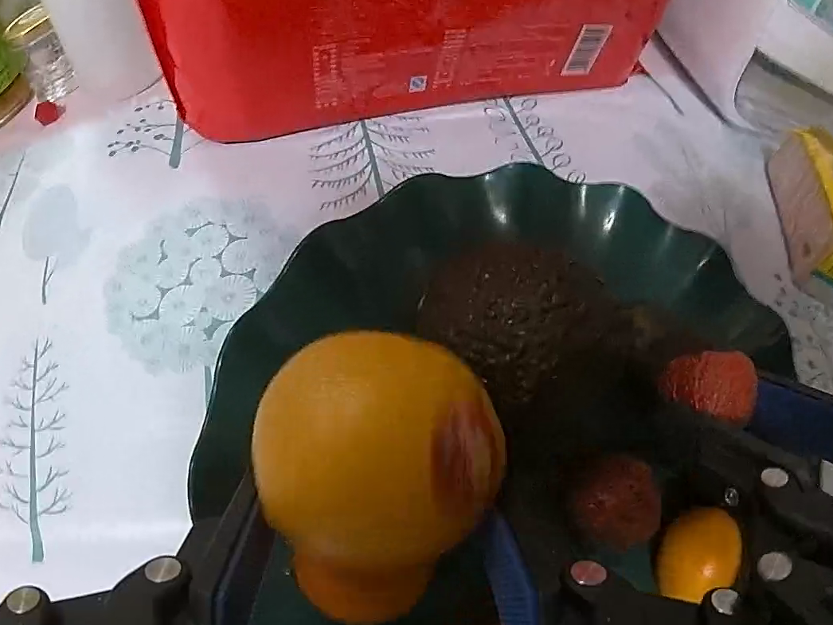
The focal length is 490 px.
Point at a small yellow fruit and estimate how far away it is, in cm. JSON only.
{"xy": [378, 439], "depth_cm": 8.2}
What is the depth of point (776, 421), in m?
0.105
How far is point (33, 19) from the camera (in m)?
0.208
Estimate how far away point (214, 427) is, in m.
0.146
